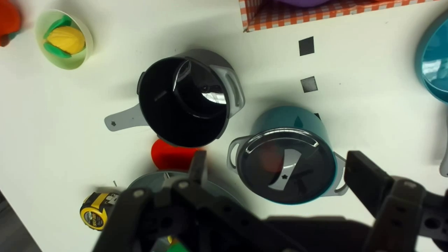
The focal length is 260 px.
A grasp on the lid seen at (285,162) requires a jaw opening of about 11 cm.
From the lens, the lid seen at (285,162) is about 29 cm away.
